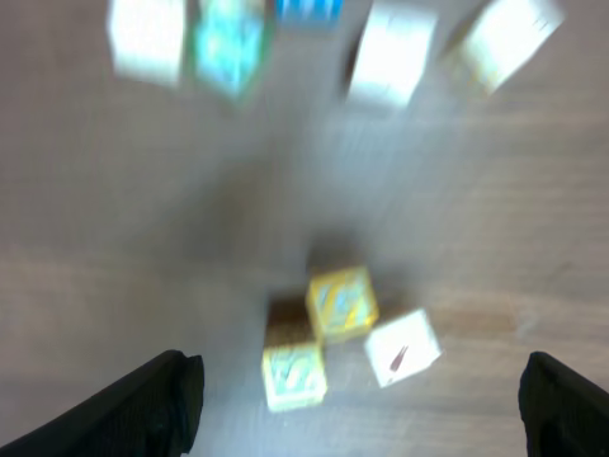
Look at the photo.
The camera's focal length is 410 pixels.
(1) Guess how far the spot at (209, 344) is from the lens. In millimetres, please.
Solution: approx. 246 mm
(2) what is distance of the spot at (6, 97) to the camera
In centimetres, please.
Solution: approx. 22.4 cm
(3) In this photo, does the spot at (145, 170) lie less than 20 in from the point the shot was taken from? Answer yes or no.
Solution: yes
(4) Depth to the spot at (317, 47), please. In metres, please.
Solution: approx. 0.220 m
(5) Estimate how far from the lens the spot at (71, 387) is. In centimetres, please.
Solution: approx. 24.9 cm
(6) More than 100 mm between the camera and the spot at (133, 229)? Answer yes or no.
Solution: yes
